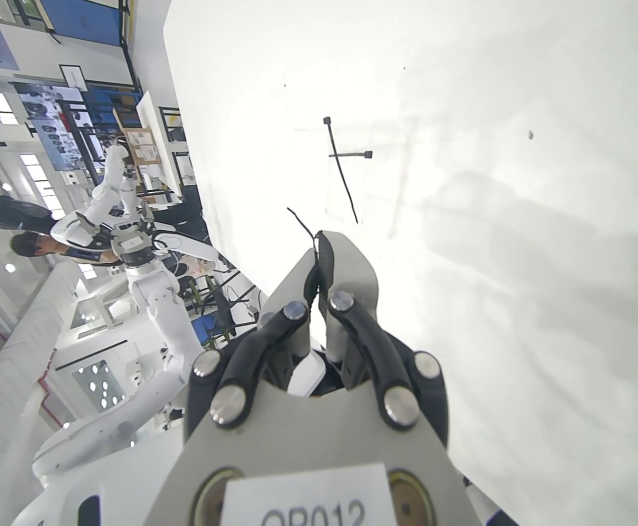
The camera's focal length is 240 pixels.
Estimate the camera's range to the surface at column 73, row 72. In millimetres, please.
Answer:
3636 millimetres
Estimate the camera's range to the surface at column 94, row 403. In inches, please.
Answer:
176.1 inches
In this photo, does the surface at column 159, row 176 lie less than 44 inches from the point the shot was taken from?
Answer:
no
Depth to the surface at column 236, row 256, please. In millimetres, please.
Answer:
594 millimetres
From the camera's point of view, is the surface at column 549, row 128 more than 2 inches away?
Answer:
yes
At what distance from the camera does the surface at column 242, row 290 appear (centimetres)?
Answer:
319.7 centimetres
